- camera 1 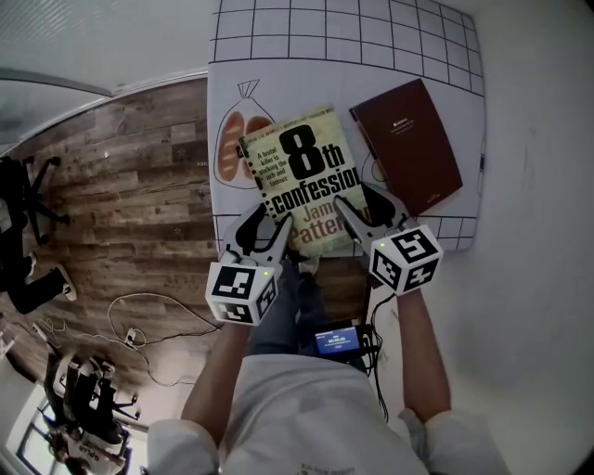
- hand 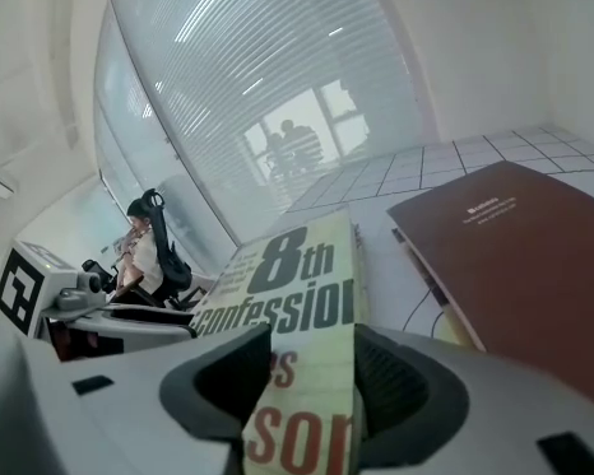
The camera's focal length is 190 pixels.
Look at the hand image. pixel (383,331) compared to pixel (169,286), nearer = pixel (383,331)
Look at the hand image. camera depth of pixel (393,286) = 142 millimeters
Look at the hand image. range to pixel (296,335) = 104 millimeters
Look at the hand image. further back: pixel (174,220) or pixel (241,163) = pixel (174,220)
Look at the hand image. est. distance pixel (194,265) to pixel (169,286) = 731 millimeters
